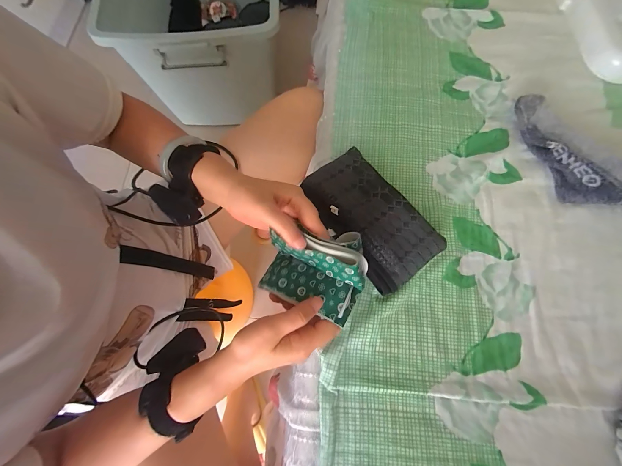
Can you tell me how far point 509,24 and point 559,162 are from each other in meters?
0.28

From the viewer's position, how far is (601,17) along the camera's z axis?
0.46m

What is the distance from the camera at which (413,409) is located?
0.32 m

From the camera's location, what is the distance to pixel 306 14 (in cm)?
102.7

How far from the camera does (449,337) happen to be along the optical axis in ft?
1.11

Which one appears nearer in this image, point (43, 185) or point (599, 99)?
point (43, 185)

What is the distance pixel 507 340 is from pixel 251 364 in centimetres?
32.1

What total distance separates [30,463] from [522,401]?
51.1cm

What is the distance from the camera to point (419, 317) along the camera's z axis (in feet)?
1.12

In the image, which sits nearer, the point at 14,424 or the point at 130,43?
the point at 14,424

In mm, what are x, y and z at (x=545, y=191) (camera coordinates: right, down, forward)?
(345, -61, 393)

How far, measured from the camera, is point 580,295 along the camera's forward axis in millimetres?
358

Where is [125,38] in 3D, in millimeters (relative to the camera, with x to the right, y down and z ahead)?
(-403, -422, 580)

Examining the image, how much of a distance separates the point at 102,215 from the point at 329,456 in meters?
0.37

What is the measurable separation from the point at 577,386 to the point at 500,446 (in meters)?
0.12

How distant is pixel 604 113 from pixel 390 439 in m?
0.58

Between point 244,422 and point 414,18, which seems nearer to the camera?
point 414,18

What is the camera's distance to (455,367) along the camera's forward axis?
331 millimetres

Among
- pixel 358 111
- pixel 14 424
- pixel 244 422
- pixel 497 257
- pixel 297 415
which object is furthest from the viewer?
pixel 244 422

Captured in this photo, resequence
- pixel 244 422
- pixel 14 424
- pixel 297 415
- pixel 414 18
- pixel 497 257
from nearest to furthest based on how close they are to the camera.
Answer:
pixel 14 424, pixel 297 415, pixel 497 257, pixel 414 18, pixel 244 422

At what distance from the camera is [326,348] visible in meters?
0.33

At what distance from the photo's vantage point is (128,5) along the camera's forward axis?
34.98 inches

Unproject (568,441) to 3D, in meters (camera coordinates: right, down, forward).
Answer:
(0.301, 0.243, 0.312)
